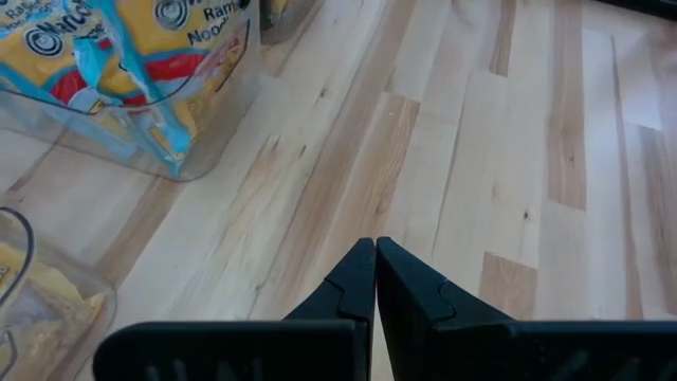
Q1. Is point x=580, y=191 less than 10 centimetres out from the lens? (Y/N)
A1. N

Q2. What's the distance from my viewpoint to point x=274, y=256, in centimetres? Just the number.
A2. 27.6

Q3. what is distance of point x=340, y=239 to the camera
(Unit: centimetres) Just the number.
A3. 28.7

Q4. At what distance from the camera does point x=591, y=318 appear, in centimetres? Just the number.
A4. 27.0

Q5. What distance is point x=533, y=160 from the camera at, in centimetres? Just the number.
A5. 34.3

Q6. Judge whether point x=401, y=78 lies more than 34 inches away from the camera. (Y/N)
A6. N

